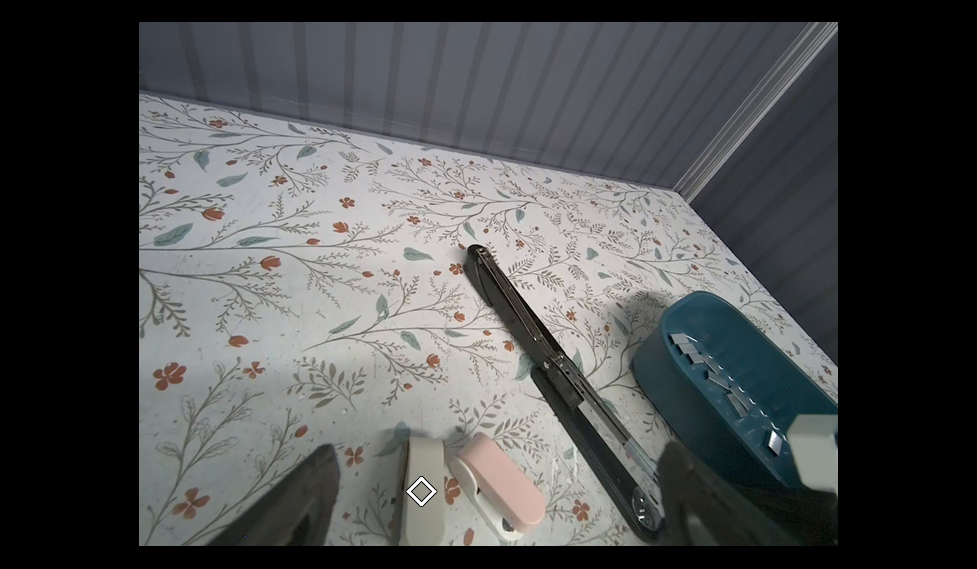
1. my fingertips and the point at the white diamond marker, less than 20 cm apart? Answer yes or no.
yes
